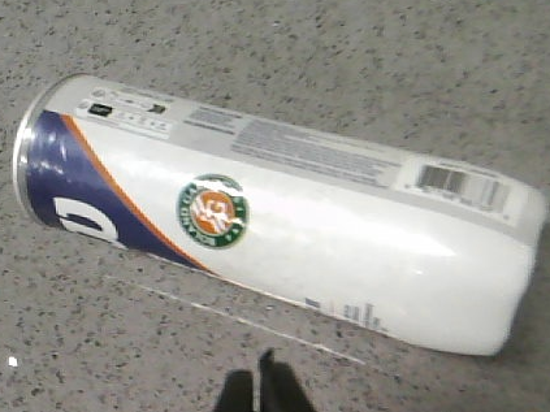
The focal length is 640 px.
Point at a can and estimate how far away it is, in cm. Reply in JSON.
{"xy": [407, 244], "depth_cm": 21.6}
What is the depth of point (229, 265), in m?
0.245
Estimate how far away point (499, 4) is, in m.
0.343
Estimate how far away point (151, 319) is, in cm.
30.9
